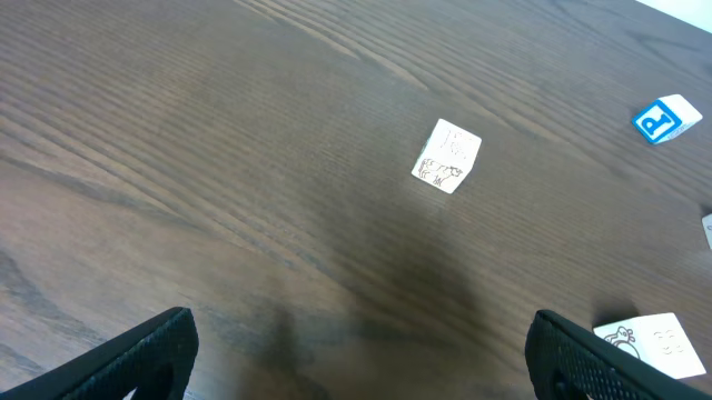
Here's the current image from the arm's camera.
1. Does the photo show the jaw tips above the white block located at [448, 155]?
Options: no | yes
no
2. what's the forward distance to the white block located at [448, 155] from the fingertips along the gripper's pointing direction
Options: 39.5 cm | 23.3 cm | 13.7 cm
13.7 cm
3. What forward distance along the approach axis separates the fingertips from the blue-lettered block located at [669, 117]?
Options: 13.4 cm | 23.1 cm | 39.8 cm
23.1 cm
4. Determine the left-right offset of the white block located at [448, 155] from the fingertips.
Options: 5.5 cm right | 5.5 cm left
5.5 cm right
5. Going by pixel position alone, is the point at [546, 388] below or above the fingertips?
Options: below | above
below
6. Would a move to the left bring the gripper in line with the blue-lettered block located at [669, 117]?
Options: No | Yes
No
